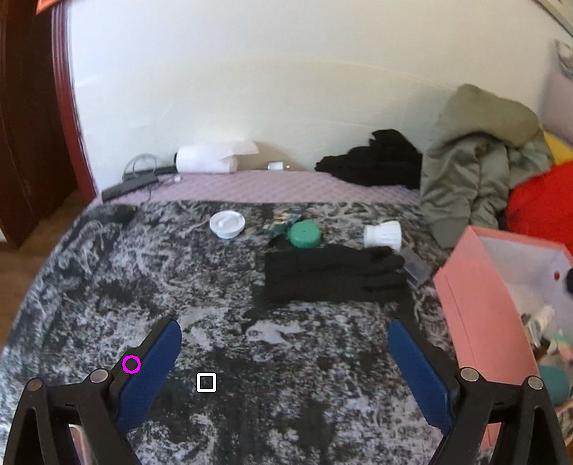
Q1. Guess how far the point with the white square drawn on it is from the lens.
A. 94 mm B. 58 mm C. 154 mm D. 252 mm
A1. D

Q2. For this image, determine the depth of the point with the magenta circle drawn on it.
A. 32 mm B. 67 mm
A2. B

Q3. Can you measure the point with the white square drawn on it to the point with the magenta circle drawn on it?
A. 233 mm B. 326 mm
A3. A

